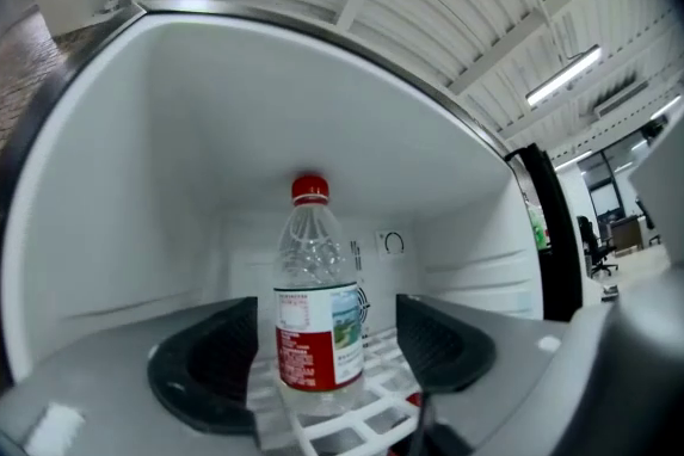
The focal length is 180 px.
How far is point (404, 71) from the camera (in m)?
0.064
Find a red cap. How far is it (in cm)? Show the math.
Pixel: (312, 186)
Endpoints: (291, 190), (327, 187)
Apparent span = √((327 - 291)² + (190 - 187)²) = 36 px
True span ≈ 2.7 cm
Depth = focal length × true span / apparent span = 180 × 2.7 / 36 = 13.5 cm
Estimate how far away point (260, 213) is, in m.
0.197
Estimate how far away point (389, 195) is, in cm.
19.0
